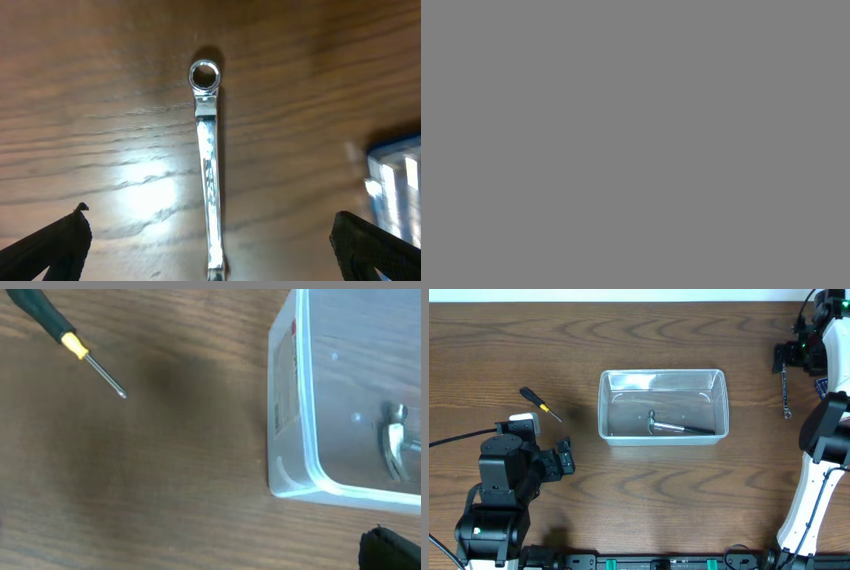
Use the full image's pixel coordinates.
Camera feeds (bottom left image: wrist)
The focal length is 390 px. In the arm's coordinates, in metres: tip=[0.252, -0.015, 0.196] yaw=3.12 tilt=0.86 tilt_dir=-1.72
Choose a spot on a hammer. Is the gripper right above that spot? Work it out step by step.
Hammer: at (397, 442)
Spot straight below the gripper: (127, 562)
Gap right in the picture ~ 0.234 m
Gap up in the picture ~ 0.102 m
Picture right, in the arm's axes = (cos(yaw), sin(yaw)) = (cos(3.12), sin(3.12)) = (-1.000, 0.022)
Picture up, in the arm's axes = (-sin(yaw), cos(yaw)) = (-0.022, -1.000)
Move = gap right * picture right + gap up * picture up = 0.234 * (-1.000, 0.022) + 0.102 * (-0.022, -1.000) = (-0.236, -0.097) m
Target = tip + move = (0.252, -0.015) + (-0.236, -0.097) = (0.016, -0.112) m
Length of the move = sqrt((-0.236)**2 + (-0.097)**2) = 0.255 m
Lined up (within 0.02 m)? 0.255 >= 0.02, so no
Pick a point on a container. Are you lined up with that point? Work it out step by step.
Container: at (292, 397)
Spot straight below the gripper: (127, 562)
Gap right in the picture ~ 0.103 m
Gap up in the picture ~ 0.105 m
Picture right, in the arm's axes = (cos(yaw), sin(yaw)) = (cos(3.12), sin(3.12)) = (-1.000, 0.022)
Picture up, in the arm's axes = (-sin(yaw), cos(yaw)) = (-0.022, -1.000)
Move = gap right * picture right + gap up * picture up = 0.103 * (-1.000, 0.022) + 0.105 * (-0.022, -1.000) = (-0.105, -0.103) m
Target = tip + move = (0.252, -0.015) + (-0.105, -0.103) = (0.147, -0.118) m
Length of the move = sqrt((-0.105)**2 + (-0.103)**2) = 0.147 m
Lined up (within 0.02 m)? 0.147 >= 0.02, so no
